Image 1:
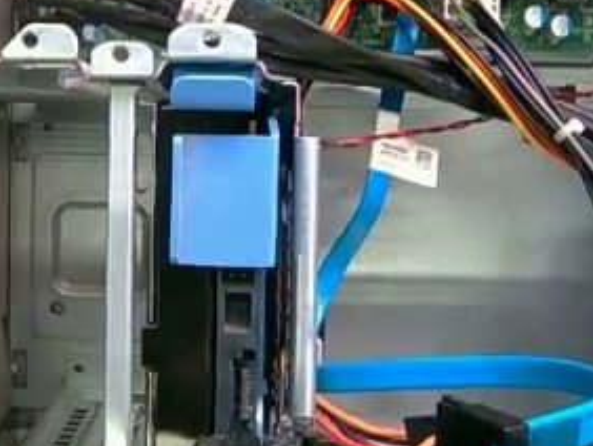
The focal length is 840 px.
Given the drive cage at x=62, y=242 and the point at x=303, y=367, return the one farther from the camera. The drive cage at x=62, y=242
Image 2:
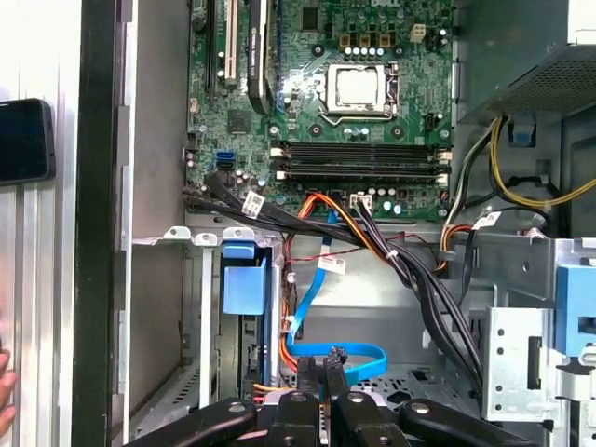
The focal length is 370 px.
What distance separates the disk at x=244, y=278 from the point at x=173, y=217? 5.7 inches
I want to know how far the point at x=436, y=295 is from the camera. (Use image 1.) 13.1 inches
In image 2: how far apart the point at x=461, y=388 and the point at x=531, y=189 7.6 inches
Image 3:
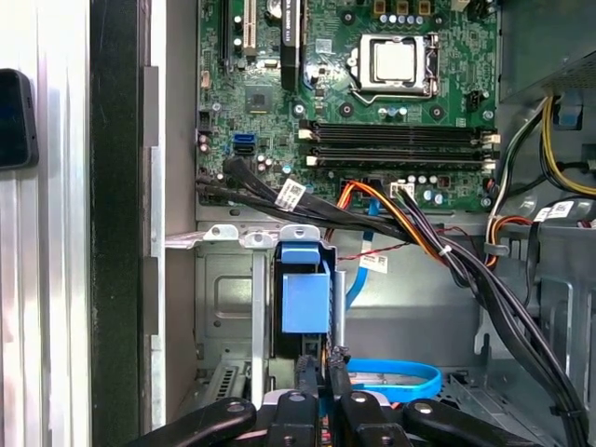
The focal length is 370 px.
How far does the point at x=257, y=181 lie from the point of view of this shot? 9.3 inches
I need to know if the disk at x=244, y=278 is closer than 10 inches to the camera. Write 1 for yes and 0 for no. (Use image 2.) 1
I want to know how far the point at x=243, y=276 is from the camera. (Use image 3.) 12.4 inches
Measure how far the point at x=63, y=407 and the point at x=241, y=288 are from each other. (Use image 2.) 11.7 inches
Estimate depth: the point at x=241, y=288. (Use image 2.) 8.0 inches
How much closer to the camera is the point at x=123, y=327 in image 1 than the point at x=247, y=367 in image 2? 1.6 inches
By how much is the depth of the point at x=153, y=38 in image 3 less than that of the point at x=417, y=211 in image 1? 7.2 inches
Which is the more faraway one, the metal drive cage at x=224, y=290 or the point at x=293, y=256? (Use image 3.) The metal drive cage at x=224, y=290
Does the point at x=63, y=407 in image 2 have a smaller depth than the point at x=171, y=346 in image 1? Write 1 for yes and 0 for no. 0
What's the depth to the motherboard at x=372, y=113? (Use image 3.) 11.8 inches
